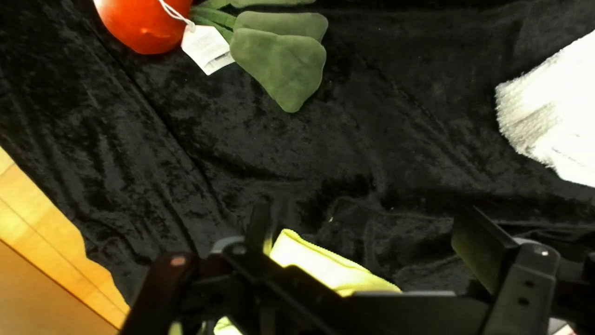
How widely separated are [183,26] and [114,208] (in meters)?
0.19

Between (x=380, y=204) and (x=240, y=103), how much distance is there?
16.0 centimetres

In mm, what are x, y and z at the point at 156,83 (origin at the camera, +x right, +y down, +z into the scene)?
(-131, -79, 315)

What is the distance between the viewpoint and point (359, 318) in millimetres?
75

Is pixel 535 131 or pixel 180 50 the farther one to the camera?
pixel 180 50

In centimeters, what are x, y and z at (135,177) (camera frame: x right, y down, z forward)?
(-16.2, 0.8, 33.6)

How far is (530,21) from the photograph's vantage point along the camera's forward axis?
11.21 inches

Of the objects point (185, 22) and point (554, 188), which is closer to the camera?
point (185, 22)

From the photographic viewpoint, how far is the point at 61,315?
1.149ft

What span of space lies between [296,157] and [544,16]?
0.24 meters

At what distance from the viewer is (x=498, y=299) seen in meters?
0.08

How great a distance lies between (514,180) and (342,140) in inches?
6.52

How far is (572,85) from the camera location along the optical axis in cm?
27.2

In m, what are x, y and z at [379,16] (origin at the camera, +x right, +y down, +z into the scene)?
(0.068, -0.129, 0.288)

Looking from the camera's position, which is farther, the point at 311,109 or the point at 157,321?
the point at 311,109

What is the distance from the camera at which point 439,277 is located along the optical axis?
349 mm

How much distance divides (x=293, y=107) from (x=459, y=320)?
9.27 inches

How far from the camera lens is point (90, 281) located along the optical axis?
14.66 inches

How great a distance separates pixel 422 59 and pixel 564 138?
0.14 meters

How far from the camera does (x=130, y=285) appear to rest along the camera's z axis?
36.1cm

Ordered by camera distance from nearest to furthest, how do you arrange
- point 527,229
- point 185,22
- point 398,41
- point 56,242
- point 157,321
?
point 157,321, point 185,22, point 398,41, point 527,229, point 56,242

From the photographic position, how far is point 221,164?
12.68 inches

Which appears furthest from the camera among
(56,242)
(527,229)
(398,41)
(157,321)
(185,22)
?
(56,242)
